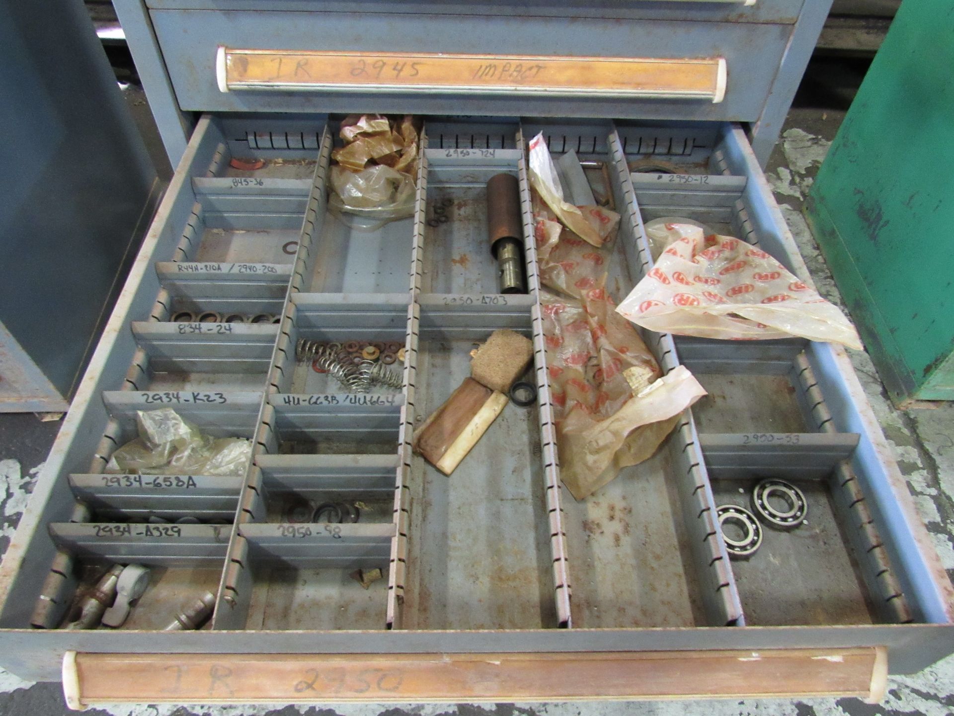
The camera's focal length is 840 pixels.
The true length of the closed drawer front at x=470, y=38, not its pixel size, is 0.625 meters.
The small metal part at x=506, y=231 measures 0.037 meters across.
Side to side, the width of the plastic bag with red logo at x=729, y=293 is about 0.096 meters.
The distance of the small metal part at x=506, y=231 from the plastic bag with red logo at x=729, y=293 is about 0.240 meters.
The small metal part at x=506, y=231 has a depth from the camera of 0.898 meters.
